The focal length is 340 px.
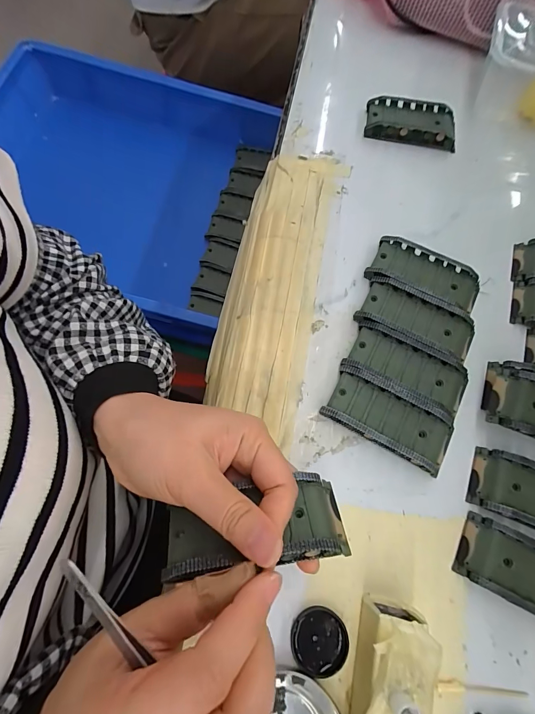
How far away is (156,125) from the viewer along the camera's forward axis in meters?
0.55

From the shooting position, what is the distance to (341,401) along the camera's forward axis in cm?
26.1

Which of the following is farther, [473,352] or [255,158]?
[255,158]

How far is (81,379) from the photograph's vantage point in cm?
21.0

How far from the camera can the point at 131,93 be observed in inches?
20.46

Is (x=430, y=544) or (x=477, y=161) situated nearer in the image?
(x=430, y=544)

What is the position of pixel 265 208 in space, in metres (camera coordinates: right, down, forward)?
(-0.002, -0.141, 0.326)

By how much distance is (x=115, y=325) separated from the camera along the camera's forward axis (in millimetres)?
244

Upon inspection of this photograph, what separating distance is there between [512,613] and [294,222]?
0.34m

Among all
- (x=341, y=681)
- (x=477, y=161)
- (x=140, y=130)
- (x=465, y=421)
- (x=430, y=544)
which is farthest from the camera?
(x=140, y=130)

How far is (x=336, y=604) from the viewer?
0.23 metres

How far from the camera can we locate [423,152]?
1.186ft

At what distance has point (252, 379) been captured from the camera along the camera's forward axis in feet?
0.88

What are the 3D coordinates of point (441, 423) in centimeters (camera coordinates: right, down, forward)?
(13.0, 4.9, 25.7)

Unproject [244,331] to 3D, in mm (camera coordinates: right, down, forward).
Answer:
(-19, -21, 282)

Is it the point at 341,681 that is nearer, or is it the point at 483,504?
the point at 341,681

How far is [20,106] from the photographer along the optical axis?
0.53 m

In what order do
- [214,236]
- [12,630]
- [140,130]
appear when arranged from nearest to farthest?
[12,630] → [214,236] → [140,130]

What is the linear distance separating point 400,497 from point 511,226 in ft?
0.91

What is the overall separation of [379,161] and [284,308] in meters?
0.21

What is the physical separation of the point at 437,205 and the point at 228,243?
0.28 metres

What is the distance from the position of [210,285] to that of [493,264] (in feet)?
1.09

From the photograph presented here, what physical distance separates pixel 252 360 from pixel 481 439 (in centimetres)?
19.0
